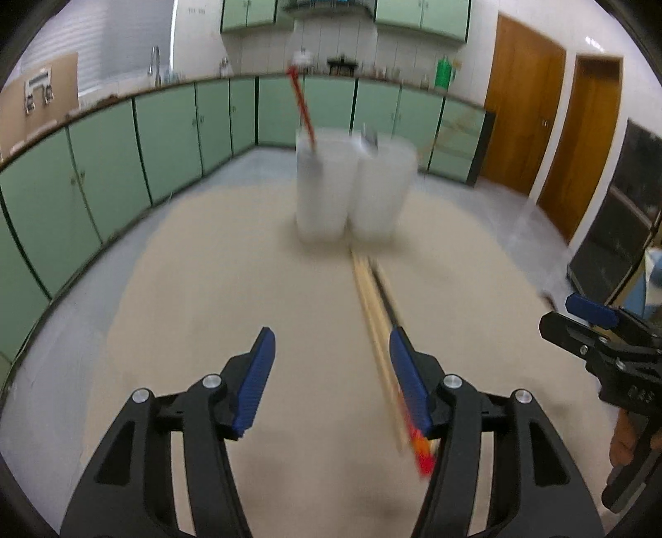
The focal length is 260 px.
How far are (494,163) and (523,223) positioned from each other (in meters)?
0.954

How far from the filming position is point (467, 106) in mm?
1536

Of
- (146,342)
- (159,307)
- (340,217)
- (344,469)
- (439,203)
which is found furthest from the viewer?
(439,203)

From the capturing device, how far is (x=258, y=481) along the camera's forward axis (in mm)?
125

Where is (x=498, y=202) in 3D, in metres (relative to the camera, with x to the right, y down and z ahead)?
(1.510, -0.628, 1.913)

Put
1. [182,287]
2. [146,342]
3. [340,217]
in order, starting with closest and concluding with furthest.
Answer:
[146,342] → [182,287] → [340,217]

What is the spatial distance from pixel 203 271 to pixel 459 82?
2800mm

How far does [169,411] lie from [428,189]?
205.2 cm

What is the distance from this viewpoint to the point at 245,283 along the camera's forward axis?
260 millimetres

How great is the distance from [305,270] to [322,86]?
7.092ft

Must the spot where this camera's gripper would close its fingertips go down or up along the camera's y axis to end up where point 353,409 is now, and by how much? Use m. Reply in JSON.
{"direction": "down", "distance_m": 0.071}

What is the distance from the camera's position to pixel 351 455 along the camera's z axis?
0.482 ft

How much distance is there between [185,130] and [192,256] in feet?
5.103

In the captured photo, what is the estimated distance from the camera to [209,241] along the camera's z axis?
12.10 inches

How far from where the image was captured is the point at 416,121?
1.768m

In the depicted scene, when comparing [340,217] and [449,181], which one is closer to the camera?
[340,217]

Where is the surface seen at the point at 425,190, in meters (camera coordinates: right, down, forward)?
(0.704, -0.614, 1.784)

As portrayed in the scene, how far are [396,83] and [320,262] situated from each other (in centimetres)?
205.6

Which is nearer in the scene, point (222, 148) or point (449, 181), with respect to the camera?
point (222, 148)

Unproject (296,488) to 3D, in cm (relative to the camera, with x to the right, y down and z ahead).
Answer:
(-2.5, 14.7, 12.4)

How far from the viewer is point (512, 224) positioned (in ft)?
5.279

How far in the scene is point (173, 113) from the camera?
1112 mm

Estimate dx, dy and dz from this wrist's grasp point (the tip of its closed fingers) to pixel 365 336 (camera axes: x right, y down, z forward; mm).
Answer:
(30, 25, 95)

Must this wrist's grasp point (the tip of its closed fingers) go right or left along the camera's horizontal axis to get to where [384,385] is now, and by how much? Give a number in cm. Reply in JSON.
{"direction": "right", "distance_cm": 4.3}

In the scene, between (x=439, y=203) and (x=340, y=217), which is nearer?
(x=340, y=217)

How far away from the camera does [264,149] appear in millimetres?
2241

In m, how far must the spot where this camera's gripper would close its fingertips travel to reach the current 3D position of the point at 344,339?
0.095
